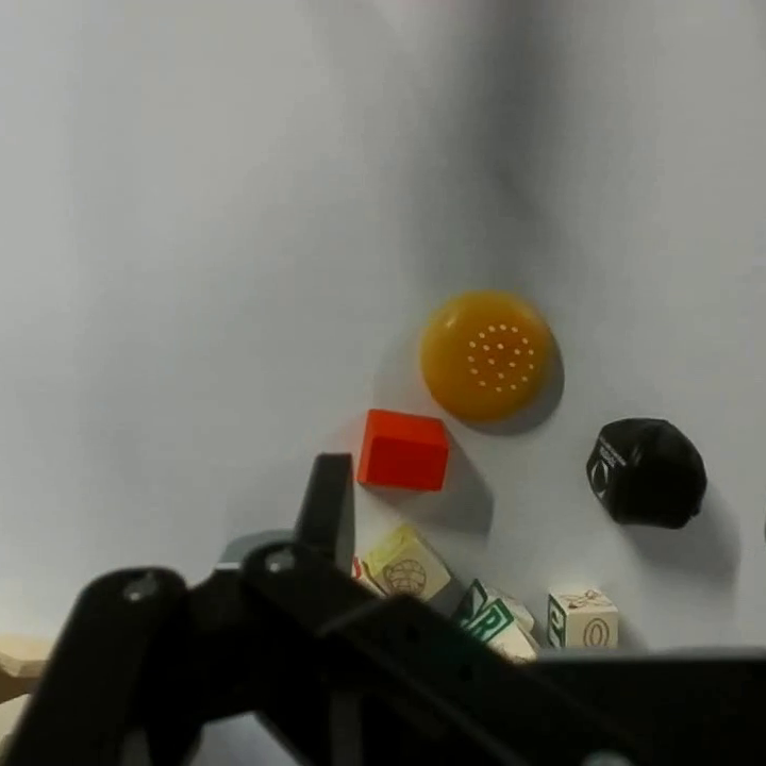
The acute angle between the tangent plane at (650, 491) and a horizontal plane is 18 degrees.
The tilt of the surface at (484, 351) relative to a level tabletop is 3 degrees.
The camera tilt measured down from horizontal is 80 degrees.
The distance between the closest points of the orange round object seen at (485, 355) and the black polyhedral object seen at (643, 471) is 1.6 inches.
